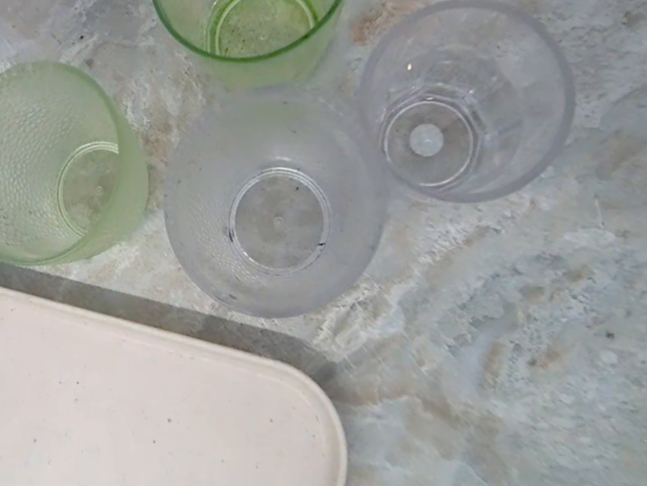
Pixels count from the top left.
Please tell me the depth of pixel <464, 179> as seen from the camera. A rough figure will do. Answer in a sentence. Pixel <464, 179> lies at roughly 28 centimetres from the camera.
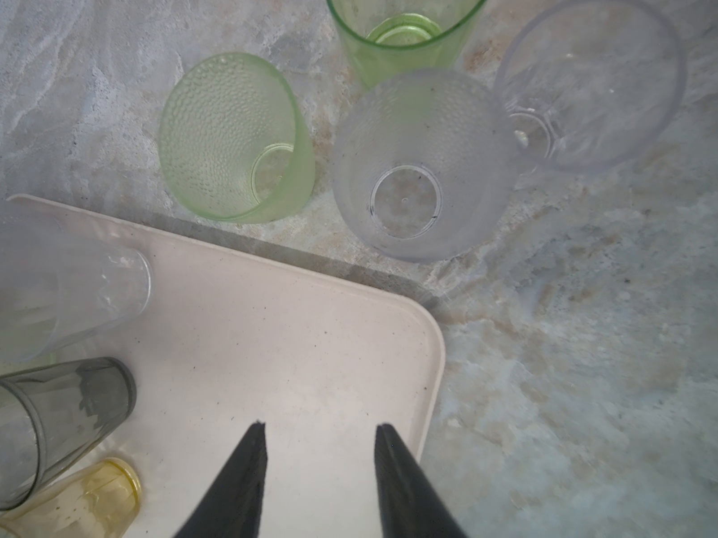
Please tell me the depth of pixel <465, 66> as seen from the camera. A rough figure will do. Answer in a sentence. Pixel <465, 66> lies at roughly 20 centimetres from the camera.
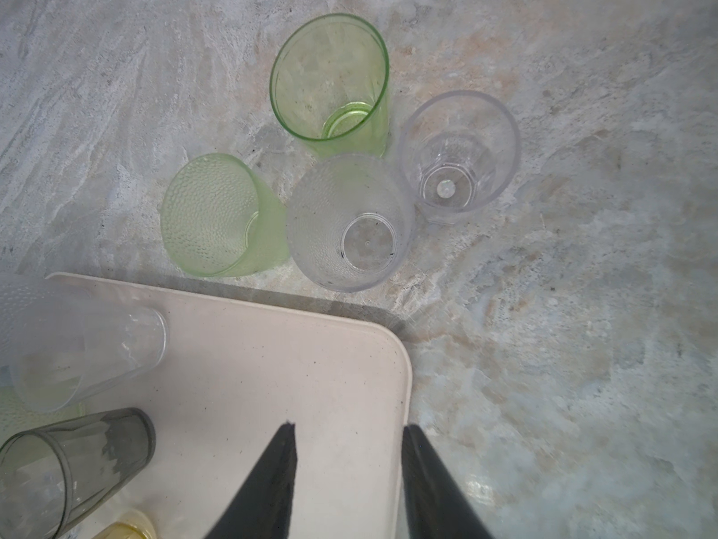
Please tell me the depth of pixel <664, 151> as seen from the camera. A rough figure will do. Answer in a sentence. Pixel <664, 151> lies at roughly 21 centimetres from the camera.
